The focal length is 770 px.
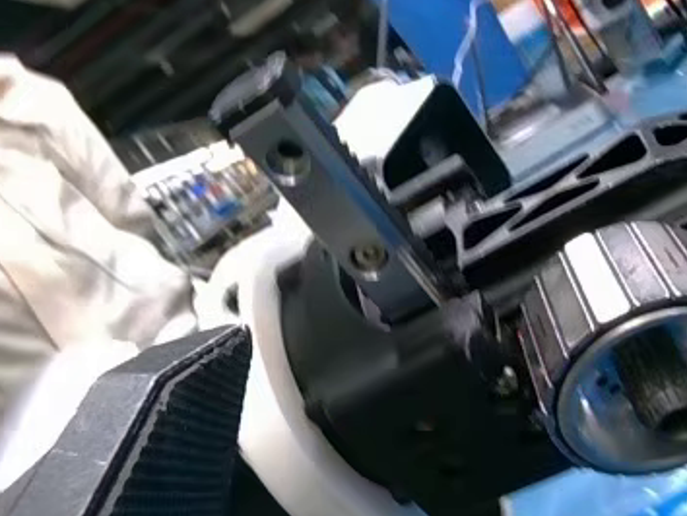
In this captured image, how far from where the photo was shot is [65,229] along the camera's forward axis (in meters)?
0.95

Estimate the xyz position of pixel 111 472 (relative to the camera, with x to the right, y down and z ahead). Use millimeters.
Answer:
(-20, 19, 70)

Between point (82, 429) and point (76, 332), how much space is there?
897 millimetres

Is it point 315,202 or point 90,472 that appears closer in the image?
point 90,472

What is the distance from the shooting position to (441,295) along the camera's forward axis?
0.12 m

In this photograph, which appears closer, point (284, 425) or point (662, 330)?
point (662, 330)

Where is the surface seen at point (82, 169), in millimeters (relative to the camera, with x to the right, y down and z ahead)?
(-319, -108, 986)

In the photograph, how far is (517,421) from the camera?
0.12 m

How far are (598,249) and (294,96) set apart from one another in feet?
0.15

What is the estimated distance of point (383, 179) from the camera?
148mm

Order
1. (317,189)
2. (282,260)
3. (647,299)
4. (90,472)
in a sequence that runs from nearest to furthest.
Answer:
(90,472)
(647,299)
(317,189)
(282,260)

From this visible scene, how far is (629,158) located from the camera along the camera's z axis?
0.12 metres

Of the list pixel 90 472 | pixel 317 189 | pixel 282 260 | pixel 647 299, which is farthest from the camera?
pixel 282 260

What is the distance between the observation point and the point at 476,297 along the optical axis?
0.12 m

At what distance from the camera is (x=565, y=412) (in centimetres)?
9.8

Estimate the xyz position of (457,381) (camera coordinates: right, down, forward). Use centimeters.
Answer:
(1.8, 1.9, 11.6)

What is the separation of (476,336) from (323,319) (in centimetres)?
3.0

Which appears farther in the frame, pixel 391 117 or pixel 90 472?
pixel 391 117

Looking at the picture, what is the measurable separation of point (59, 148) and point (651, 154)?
3.161 ft

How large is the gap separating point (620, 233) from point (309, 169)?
0.04m

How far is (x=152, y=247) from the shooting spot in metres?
0.99

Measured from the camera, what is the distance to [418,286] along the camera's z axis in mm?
119

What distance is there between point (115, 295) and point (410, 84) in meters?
0.83
